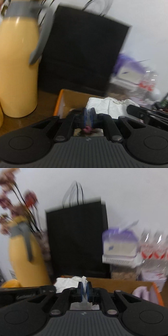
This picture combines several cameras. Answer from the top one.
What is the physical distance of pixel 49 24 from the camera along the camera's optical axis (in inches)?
5.35

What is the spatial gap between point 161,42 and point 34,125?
1.947 ft

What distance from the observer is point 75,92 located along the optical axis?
299mm

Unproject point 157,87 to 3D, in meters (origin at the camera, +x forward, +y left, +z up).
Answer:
(0.491, -0.469, -0.021)

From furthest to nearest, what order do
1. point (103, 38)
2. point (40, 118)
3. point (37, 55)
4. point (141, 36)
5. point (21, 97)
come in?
point (141, 36)
point (103, 38)
point (40, 118)
point (21, 97)
point (37, 55)

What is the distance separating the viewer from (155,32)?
33.4 centimetres

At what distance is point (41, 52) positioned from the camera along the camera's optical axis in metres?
0.163

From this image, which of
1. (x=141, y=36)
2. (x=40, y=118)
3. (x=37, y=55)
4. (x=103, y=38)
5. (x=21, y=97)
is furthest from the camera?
(x=141, y=36)

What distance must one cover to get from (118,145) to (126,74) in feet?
0.873

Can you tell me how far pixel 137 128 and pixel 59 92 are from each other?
324 millimetres

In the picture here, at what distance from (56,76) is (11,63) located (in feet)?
0.641

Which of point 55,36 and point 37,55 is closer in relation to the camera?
point 37,55

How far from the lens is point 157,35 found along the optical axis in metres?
0.338

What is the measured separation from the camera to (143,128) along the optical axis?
0.202 feet

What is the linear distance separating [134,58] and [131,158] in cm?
46.0

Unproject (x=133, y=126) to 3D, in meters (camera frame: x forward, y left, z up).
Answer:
(0.074, -0.045, -0.039)

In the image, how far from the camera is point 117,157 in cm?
3.9

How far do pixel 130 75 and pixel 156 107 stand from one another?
426 millimetres

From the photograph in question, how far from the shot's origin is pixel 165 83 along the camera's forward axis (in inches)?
18.80

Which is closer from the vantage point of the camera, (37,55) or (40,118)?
(37,55)

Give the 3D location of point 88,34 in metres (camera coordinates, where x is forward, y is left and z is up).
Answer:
(0.274, -0.011, 0.153)

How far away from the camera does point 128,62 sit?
0.264 meters

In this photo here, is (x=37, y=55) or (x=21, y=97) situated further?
(x=21, y=97)
